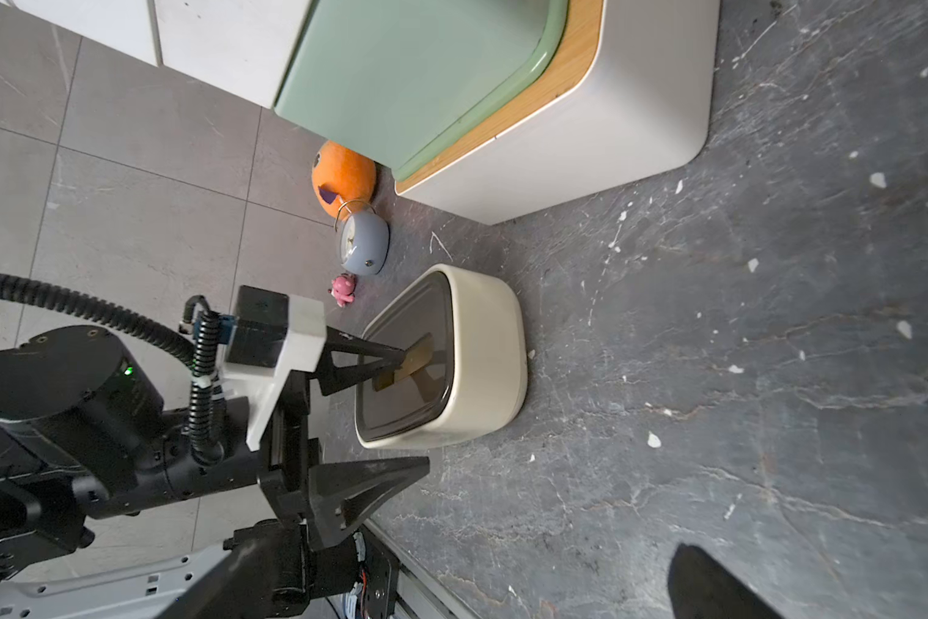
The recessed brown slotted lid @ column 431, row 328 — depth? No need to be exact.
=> approximately 12 inches
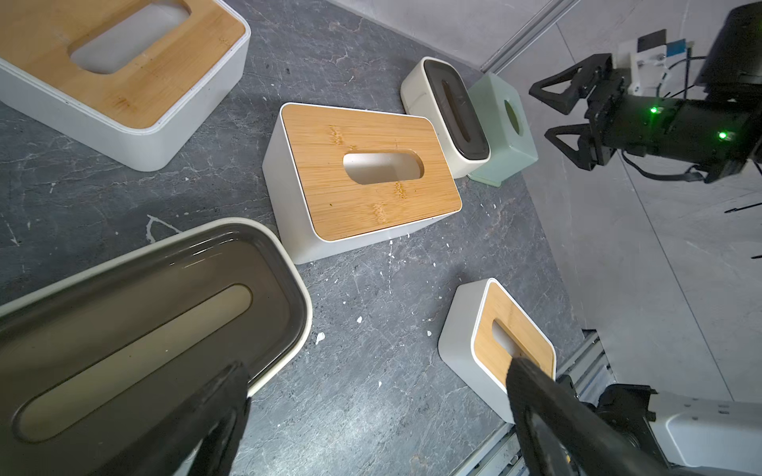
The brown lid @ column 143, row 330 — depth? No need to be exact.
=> approximately 7 inches
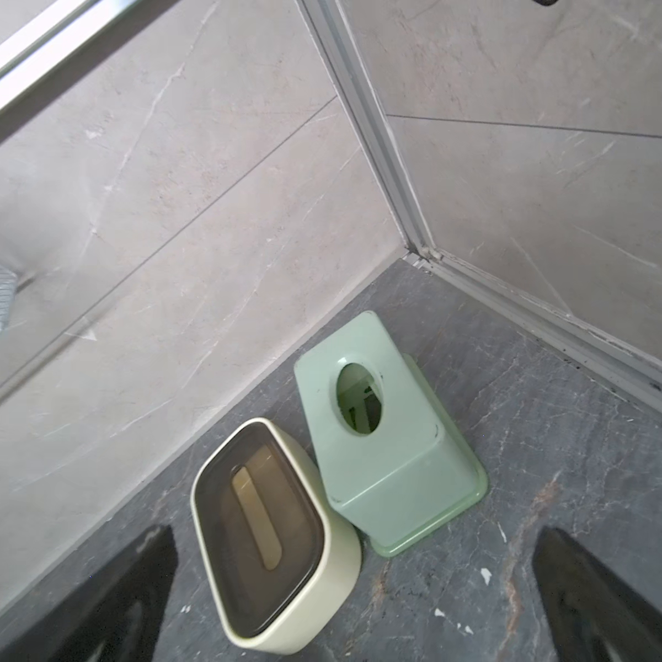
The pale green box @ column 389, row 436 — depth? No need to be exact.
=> approximately 12 inches
